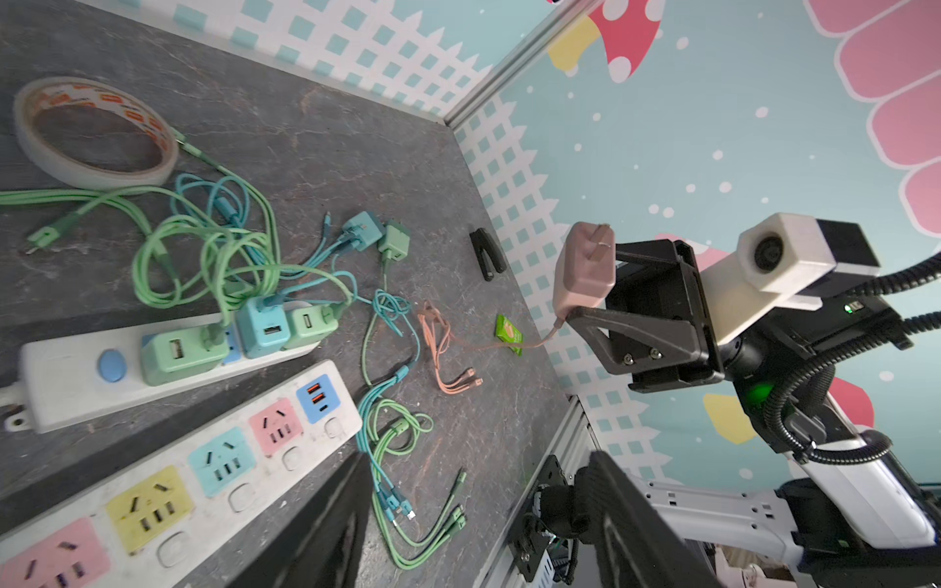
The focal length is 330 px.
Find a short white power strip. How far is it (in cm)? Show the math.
Pixel: (138, 529)
Edges: (155, 453), (210, 554)
Size in pixels = √((210 − 155)² + (554 − 453)²) = 115 px
Actual size ≈ 7.6 cm
Distance = focal length × actual size / size in pixels = 330 × 7.6 / 115 = 21.8 cm
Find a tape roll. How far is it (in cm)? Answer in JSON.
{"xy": [96, 180], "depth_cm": 26.1}
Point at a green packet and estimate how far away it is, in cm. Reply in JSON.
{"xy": [507, 333], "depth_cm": 65.4}
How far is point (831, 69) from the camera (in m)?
0.521
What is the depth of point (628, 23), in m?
0.654
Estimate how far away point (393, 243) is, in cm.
48.6
